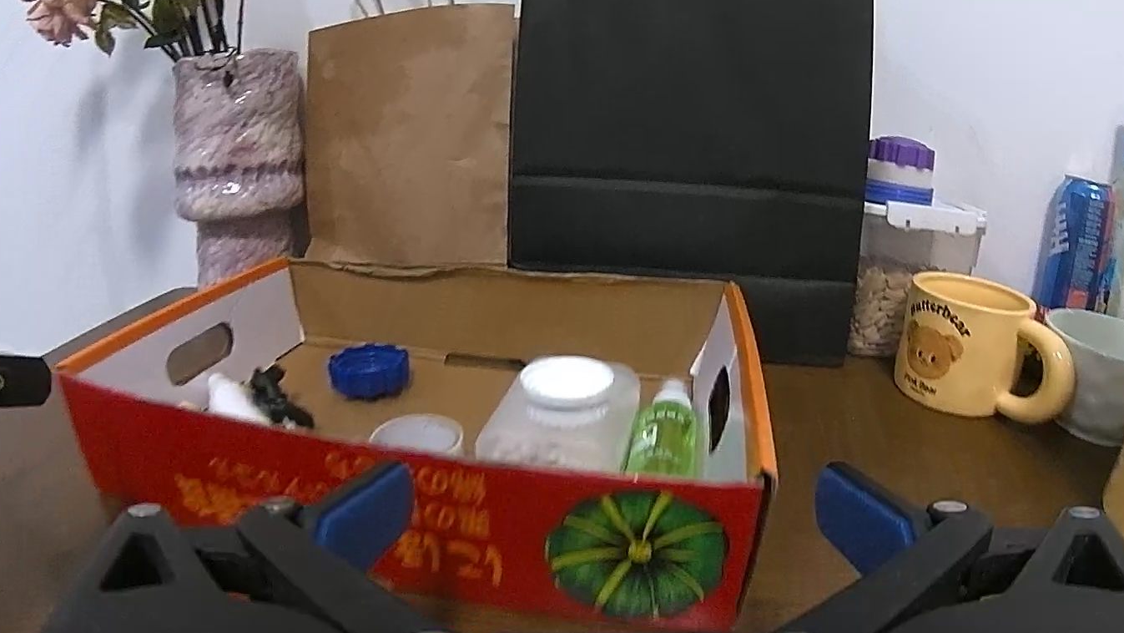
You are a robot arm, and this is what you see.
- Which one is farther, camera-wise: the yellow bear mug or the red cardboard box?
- the yellow bear mug
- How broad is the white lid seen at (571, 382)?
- about 0.041 metres
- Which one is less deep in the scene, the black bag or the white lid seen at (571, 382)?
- the white lid
